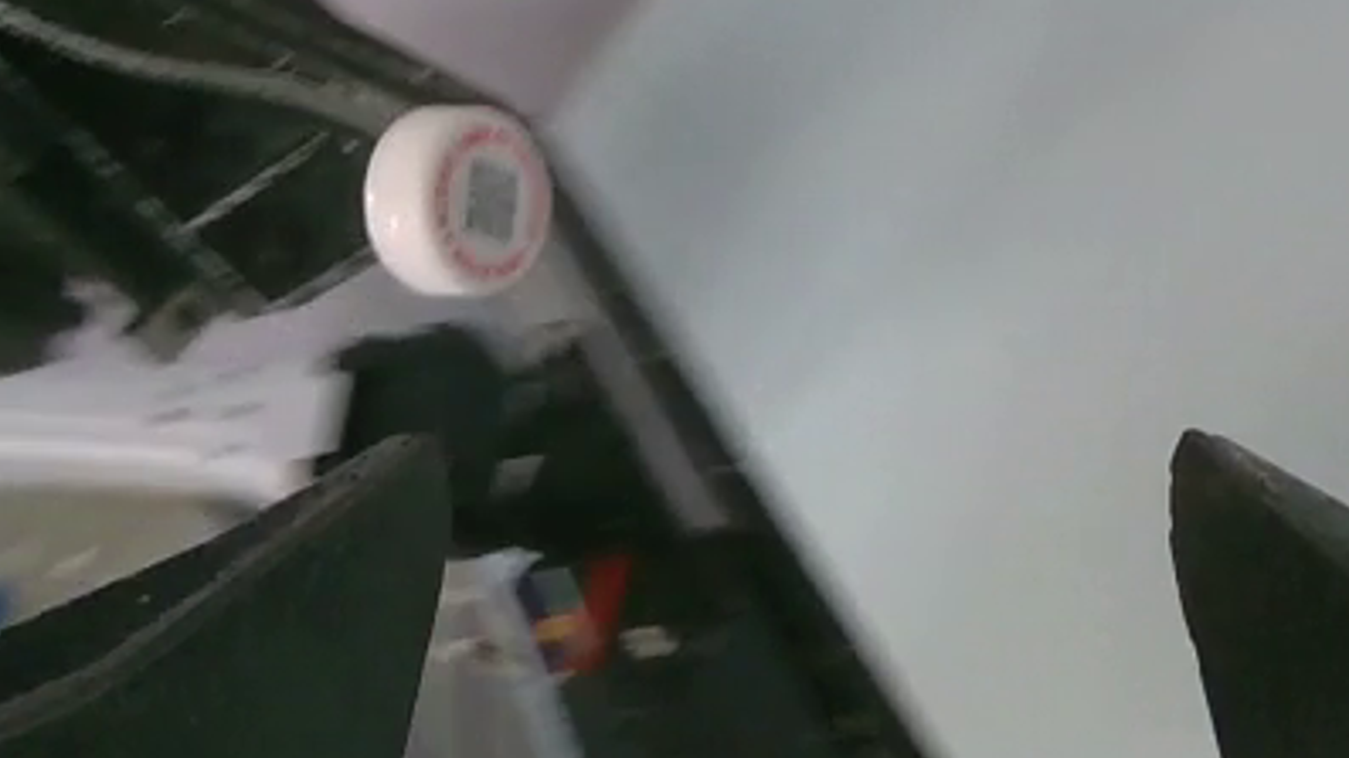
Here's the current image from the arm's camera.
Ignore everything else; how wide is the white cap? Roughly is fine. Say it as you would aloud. Three centimetres.
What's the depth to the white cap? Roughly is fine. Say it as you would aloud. Twenty-one centimetres.
